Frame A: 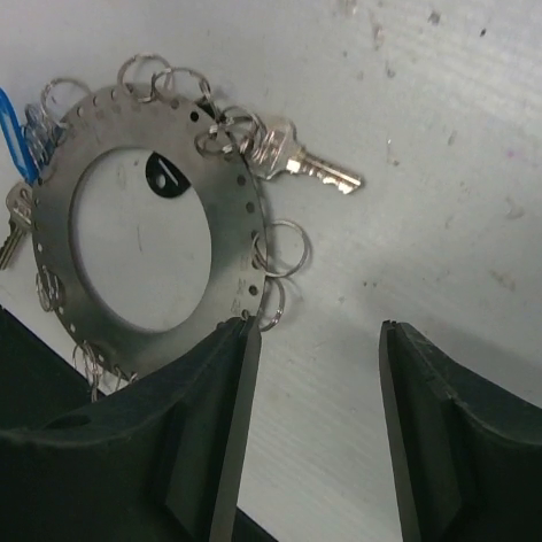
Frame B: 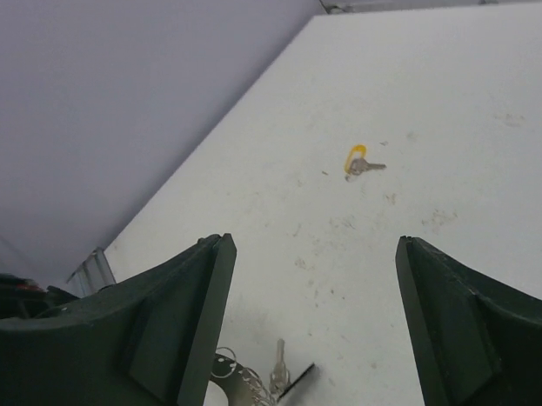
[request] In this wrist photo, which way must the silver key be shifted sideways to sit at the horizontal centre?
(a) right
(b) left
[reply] b
